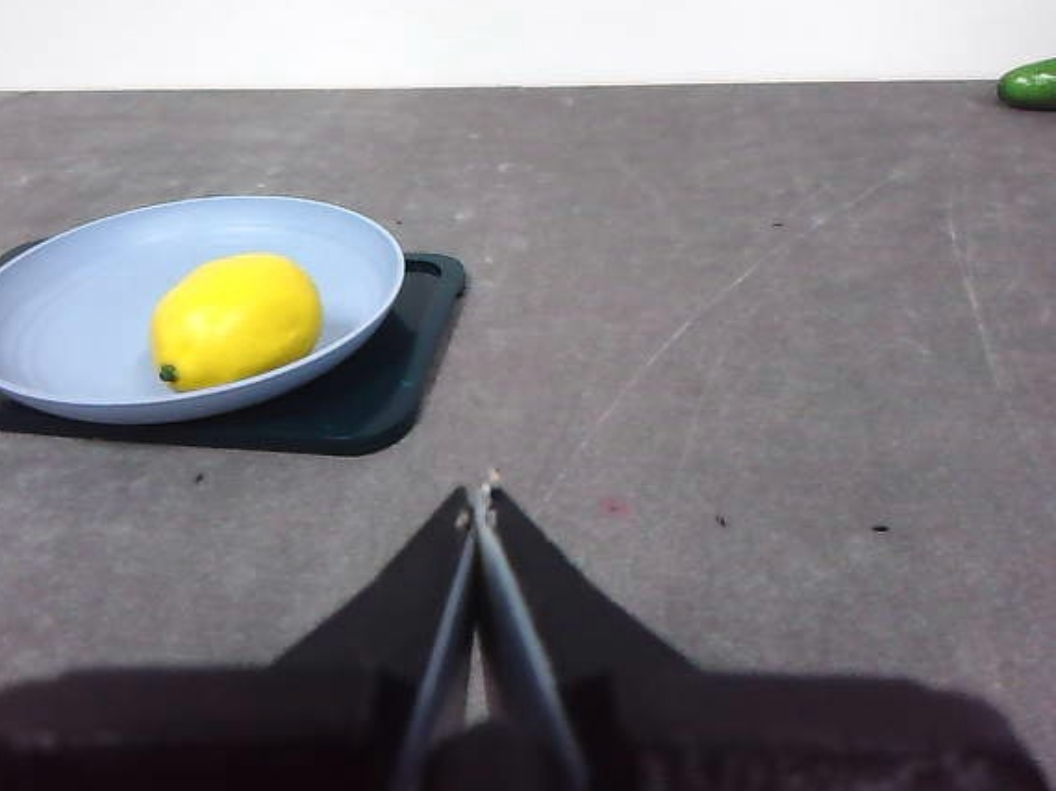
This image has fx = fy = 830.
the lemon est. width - 3 inches.
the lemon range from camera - 13 inches.
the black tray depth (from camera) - 14 inches.
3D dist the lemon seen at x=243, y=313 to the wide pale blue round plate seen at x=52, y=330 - 5 inches.
